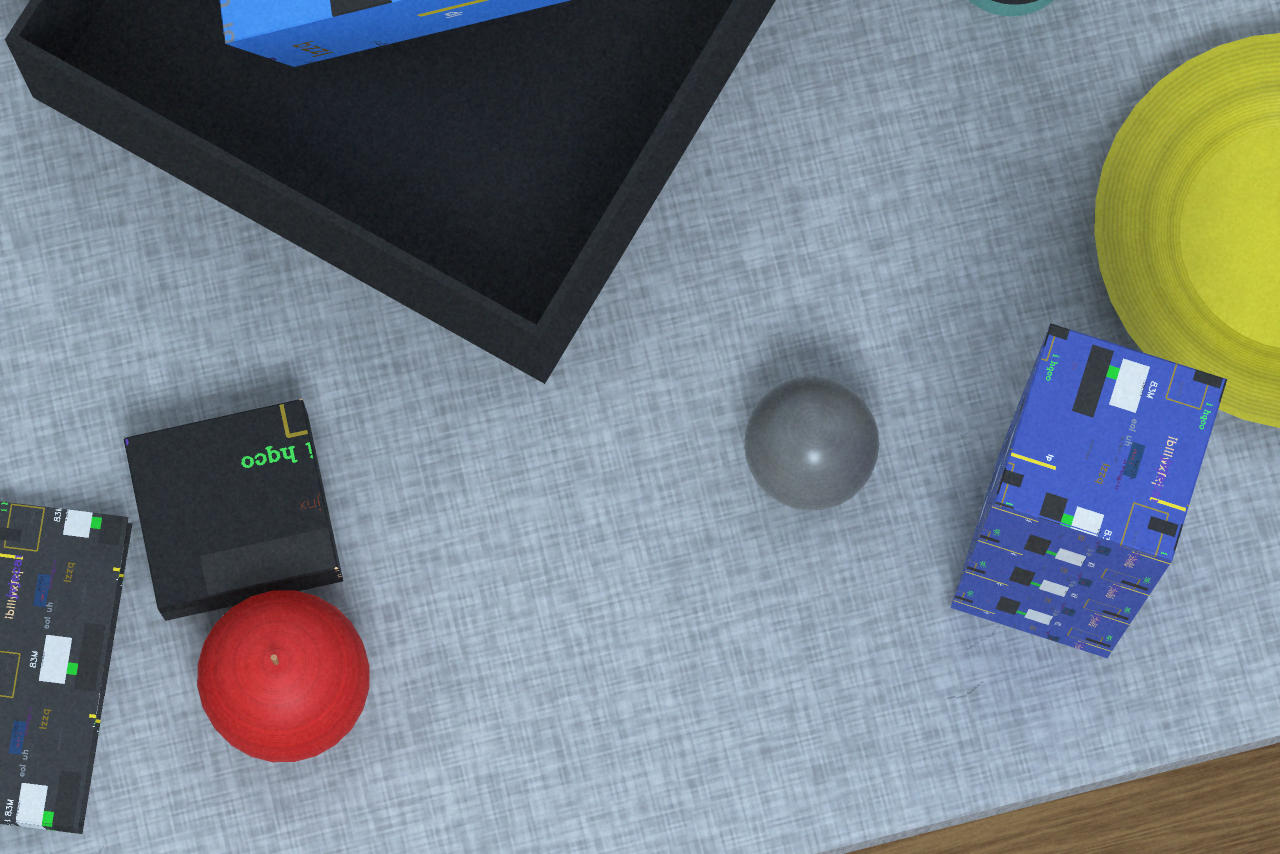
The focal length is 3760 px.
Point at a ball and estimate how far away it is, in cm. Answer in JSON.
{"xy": [811, 443], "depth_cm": 155.4}
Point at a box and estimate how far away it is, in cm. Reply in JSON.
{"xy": [232, 509], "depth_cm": 157.5}
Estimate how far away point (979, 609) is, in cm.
157.8
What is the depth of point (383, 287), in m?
1.62
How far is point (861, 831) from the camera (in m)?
1.57
